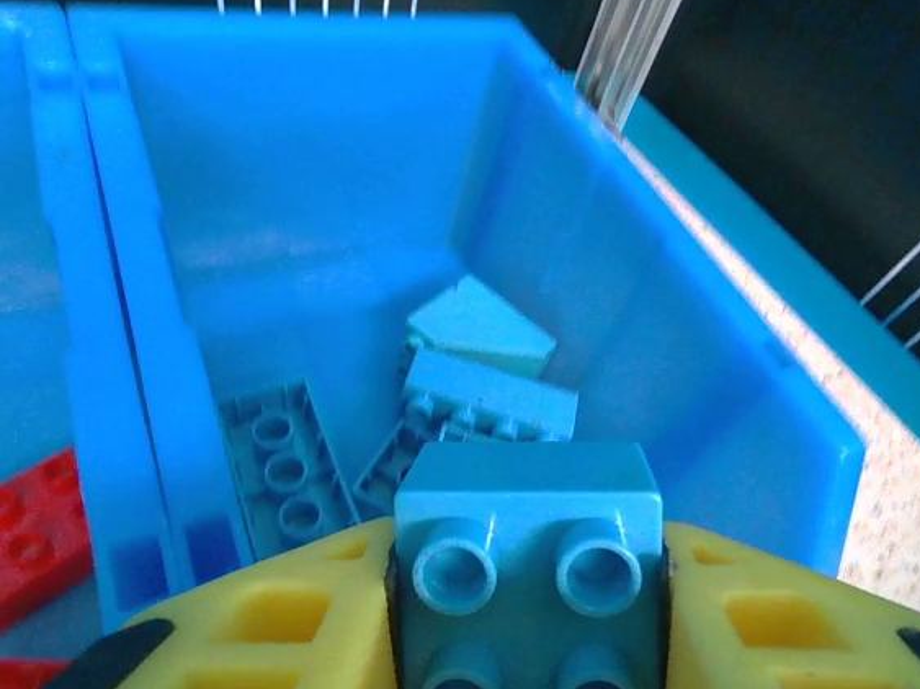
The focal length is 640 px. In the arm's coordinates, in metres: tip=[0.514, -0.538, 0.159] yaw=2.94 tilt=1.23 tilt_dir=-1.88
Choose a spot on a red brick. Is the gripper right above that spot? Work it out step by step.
Red brick: at (33, 529)
Going straight down, the gripper lands at: (531, 557)
Offset right in the picture ≈ -0.112 m
Offset up in the picture ≈ 0.036 m
Picture right, in the arm's axes = (cos(yaw), sin(yaw)) = (cos(2.94), sin(2.94)) = (-0.980, 0.200)
Picture up, in the arm's axes = (-sin(yaw), cos(yaw)) = (-0.200, -0.980)
Move = offset right · picture right + offset up · picture up = -0.112 · (-0.980, 0.200) + 0.036 · (-0.200, -0.980) = (0.103, -0.058) m
New position = tip + move = (0.514, -0.538) + (0.103, -0.058) = (0.617, -0.596) m
Length of the move = √(0.103² + (-0.058)²) = 0.118 m
Lined up (within 0.02 m)? 0.118 ≥ 0.02, so no
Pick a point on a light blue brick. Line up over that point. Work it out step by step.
Light blue brick: at (530, 562)
Going straight down, the gripper lands at: (531, 557)
Offset right in the picture ≈ -0.005 m
Offset up in the picture ≈ -0.008 m
Picture right, in the arm's axes = (cos(yaw), sin(yaw)) = (cos(2.94), sin(2.94)) = (-0.980, 0.200)
Picture up, in the arm's axes = (-sin(yaw), cos(yaw)) = (-0.200, -0.980)
Move = offset right · picture right + offset up · picture up = -0.005 · (-0.980, 0.200) + (-0.008) · (-0.200, -0.980) = (0.006, 0.007) m
New position = tip + move = (0.514, -0.538) + (0.006, 0.007) = (0.520, -0.531) m
Length of the move = √(0.006² + 0.007²) = 0.009 m
Lined up already (within 0.02 m)? 0.009 < 0.02, so yes
